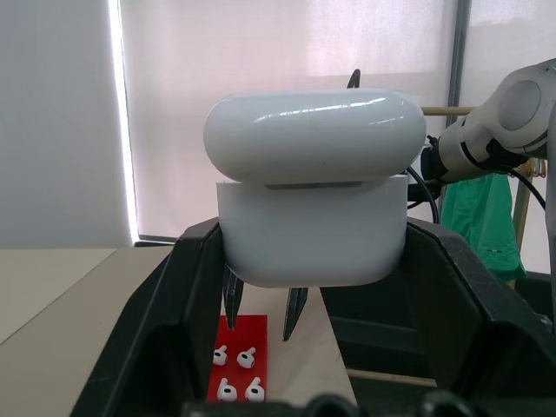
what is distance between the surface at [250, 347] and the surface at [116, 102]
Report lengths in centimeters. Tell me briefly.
Roughly 94.3 centimeters in a straight line.

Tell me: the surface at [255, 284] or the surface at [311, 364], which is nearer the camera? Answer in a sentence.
It looks like the surface at [255, 284] is nearer.

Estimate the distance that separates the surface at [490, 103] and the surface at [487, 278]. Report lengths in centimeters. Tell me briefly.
Somewhere around 29.6 centimeters.

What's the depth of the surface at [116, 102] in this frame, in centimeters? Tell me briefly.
Close to 102.2 centimeters.

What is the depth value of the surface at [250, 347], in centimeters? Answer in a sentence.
It's roughly 33.5 centimeters from the lens.

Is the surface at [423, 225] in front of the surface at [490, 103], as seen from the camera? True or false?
true

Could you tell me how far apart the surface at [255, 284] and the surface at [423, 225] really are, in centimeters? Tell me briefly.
About 4.7 centimeters apart.

